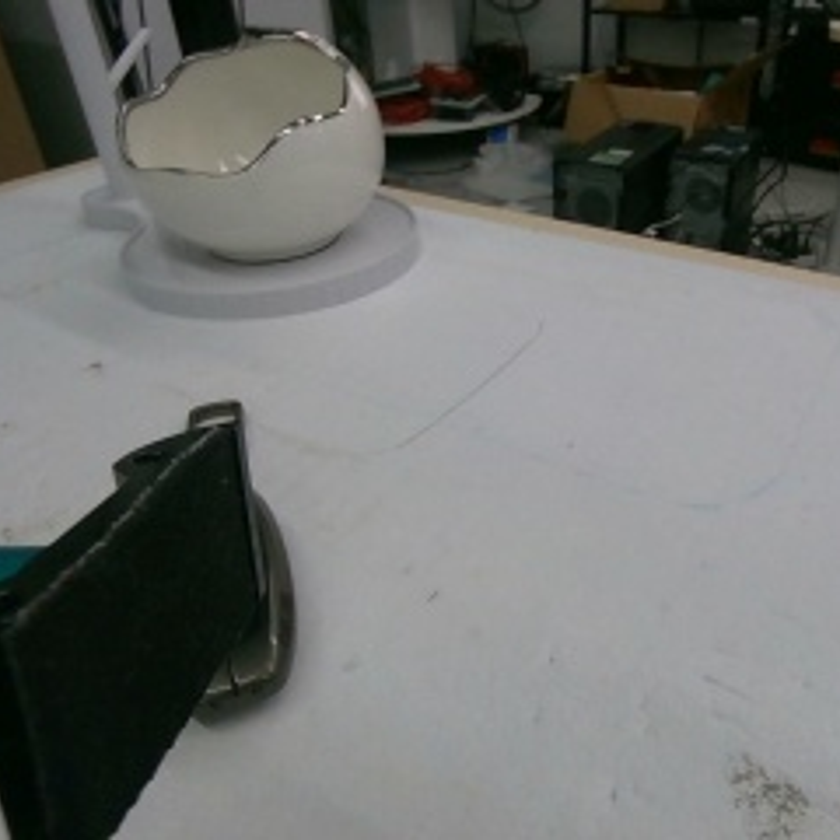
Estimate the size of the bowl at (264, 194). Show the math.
Real size ≈ 12.3 cm
Edge pixels: (139, 192), (374, 113)
Apparent size = sqrt((374 - 139)^2 + (192 - 113)^2) = 248 px
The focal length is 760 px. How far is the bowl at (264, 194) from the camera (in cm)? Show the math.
Distance = focal length * real size / apparent size = 760 * 12.3 / 248 = 37.7 cm
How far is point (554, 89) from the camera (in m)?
3.109
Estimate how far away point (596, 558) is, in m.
0.243
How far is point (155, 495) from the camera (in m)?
0.072
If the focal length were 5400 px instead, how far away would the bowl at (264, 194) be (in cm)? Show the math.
Distance = focal length * real size / apparent size = 5400 * 12.3 / 248 = 267.8 cm
